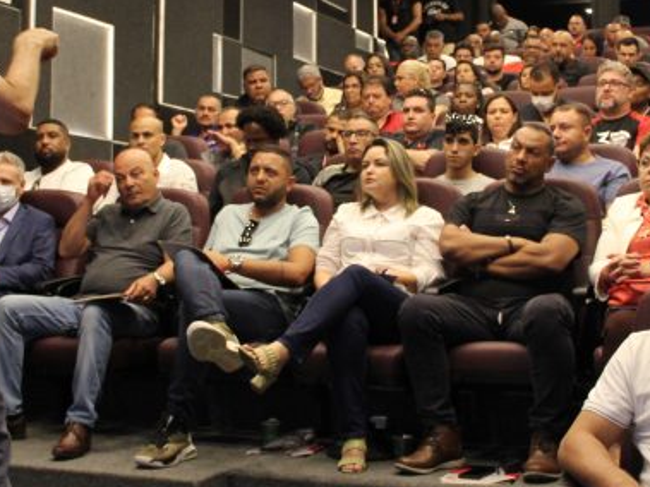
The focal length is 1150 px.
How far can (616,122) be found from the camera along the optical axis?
4.94 m

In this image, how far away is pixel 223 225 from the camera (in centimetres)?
379

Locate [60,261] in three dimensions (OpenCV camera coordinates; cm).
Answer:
(-91, 6, 399)

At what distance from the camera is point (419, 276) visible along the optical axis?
3415 mm

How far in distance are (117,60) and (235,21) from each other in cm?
156

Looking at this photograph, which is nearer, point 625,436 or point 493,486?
point 625,436

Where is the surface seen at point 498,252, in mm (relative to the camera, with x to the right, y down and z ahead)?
(484, 26, 3209)

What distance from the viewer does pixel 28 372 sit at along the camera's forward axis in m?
3.77

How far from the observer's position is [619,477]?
69.9 inches

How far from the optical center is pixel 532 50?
850 centimetres

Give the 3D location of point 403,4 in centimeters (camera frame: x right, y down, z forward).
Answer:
(74, -223, 1064)

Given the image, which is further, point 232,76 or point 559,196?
point 232,76

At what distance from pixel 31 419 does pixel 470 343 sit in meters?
1.60

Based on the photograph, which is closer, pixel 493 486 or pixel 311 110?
pixel 493 486

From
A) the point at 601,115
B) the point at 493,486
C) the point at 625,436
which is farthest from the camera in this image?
the point at 601,115

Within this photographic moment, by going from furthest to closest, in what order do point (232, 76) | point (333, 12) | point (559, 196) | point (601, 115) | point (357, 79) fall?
point (333, 12) → point (232, 76) → point (357, 79) → point (601, 115) → point (559, 196)

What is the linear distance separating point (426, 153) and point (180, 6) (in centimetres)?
317

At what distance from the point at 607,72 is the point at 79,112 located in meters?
2.99

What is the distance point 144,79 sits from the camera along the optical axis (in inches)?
278

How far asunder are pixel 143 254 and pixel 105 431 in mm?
568

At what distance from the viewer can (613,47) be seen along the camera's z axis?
862 centimetres

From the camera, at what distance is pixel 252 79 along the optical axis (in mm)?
6818

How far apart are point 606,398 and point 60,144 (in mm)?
3394
